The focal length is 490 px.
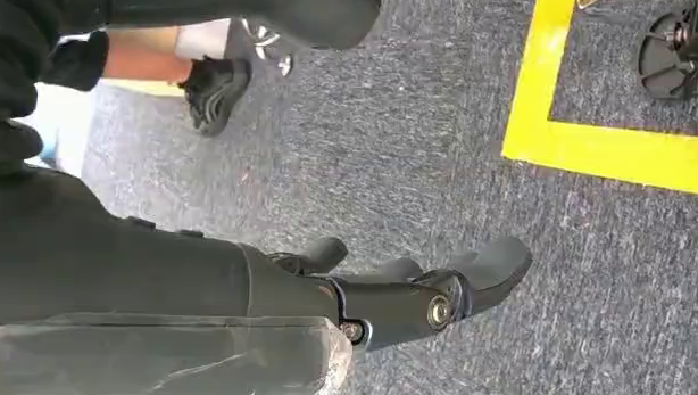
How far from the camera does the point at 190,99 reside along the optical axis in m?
1.512

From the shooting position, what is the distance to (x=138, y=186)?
2.074 meters

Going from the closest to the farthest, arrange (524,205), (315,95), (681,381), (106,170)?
(681,381)
(524,205)
(315,95)
(106,170)

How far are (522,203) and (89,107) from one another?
2.713m

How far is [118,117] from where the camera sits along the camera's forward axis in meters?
2.327

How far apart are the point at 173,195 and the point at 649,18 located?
5.083 ft

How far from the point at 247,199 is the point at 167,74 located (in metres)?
0.457

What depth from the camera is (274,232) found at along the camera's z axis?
1.210 meters

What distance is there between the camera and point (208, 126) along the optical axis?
1.497 metres

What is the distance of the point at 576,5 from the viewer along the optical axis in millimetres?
649

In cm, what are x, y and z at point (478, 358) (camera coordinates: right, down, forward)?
(19.1, 23.7, 71.1)

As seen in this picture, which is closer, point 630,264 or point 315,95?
point 630,264

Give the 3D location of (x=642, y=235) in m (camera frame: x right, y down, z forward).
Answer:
(0.345, 0.044, 0.546)

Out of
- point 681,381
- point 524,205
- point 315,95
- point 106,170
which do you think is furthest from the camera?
point 106,170

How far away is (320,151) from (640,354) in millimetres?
738

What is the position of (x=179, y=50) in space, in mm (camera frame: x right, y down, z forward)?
(-482, -420, 1453)

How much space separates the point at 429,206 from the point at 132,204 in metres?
1.655

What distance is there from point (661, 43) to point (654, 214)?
0.200 meters

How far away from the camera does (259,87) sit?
1336 millimetres

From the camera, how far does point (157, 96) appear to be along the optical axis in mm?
1940

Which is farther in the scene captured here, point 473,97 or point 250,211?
point 250,211

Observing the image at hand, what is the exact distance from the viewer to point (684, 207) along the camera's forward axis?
0.515 metres

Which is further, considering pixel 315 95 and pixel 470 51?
pixel 315 95
